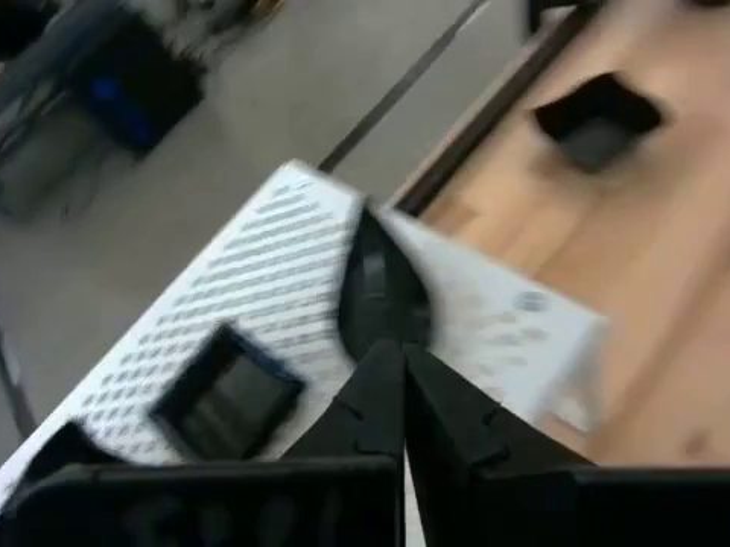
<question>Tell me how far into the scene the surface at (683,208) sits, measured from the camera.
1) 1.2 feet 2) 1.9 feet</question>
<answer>1</answer>
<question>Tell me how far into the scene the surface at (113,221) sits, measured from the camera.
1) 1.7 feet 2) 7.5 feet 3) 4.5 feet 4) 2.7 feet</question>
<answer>2</answer>
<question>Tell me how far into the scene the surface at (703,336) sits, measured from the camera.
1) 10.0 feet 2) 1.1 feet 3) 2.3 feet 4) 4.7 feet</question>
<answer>2</answer>
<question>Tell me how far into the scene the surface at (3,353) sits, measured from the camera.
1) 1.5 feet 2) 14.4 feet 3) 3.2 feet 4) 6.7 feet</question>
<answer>4</answer>
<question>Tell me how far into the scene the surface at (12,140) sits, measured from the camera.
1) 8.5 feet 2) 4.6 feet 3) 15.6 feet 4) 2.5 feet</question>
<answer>1</answer>
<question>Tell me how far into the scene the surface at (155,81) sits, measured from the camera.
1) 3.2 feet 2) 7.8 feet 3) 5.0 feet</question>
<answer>2</answer>
